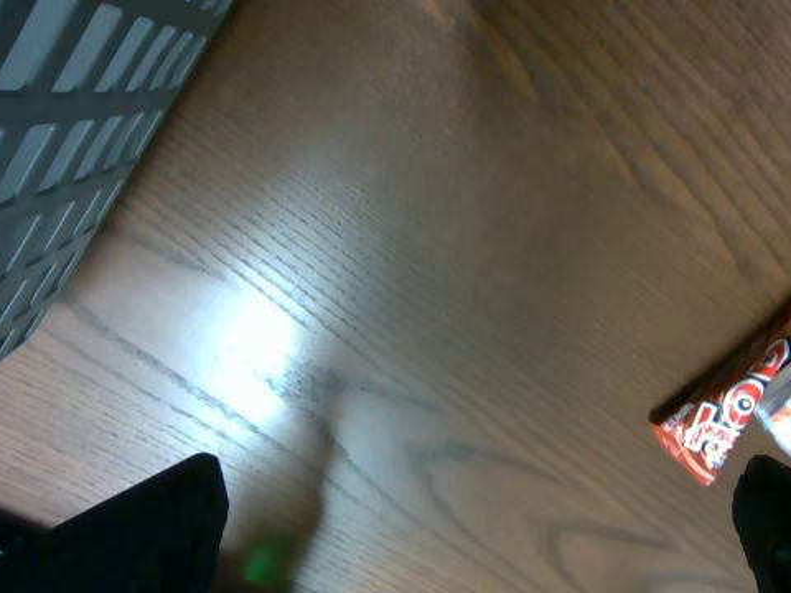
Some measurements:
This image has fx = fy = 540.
required vertical TCP shift to the grey slatted bin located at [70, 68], wrist frame = Up 6.5 cm
side shift to align with the grey slatted bin = Left 11.5 cm
tool tip to the grey slatted bin along axis = 9.2 cm
